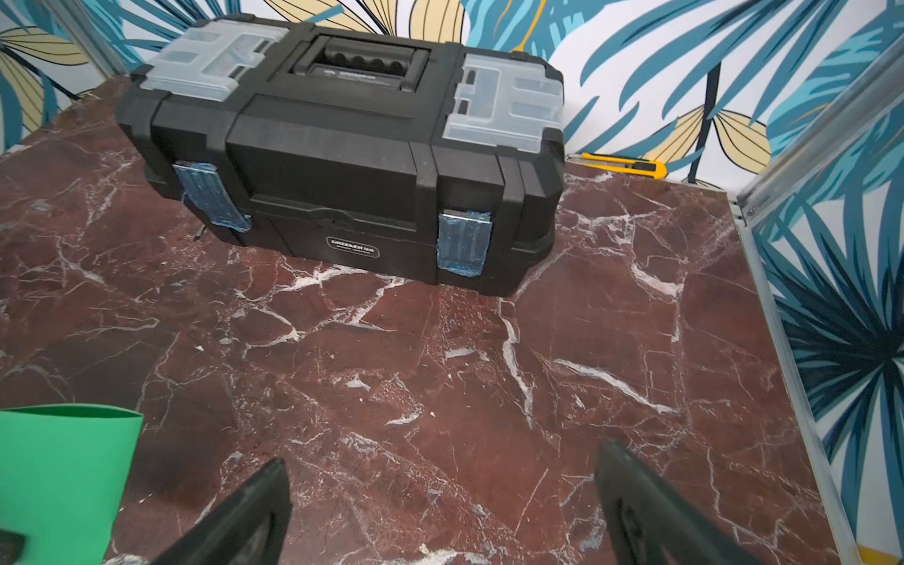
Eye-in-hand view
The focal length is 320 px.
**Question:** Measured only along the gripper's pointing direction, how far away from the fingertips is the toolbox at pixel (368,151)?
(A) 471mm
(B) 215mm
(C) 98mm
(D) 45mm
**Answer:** (B)

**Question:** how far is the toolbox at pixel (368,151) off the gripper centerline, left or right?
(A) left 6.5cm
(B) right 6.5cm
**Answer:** (A)

